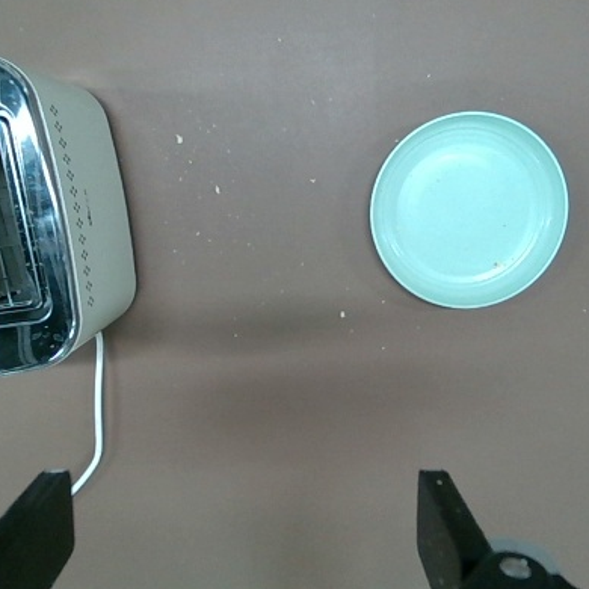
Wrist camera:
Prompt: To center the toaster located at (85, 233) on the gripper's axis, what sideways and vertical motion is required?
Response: Left: 157 millimeters; up: 57 millimeters

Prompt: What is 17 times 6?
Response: 17 times 6 is 102.

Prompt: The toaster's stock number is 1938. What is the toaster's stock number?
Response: The toaster's stock number is 1938.

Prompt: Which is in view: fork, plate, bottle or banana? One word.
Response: Plate

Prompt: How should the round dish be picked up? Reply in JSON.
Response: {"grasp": "by the rim", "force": "gentle", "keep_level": true}

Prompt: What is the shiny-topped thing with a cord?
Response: A toaster

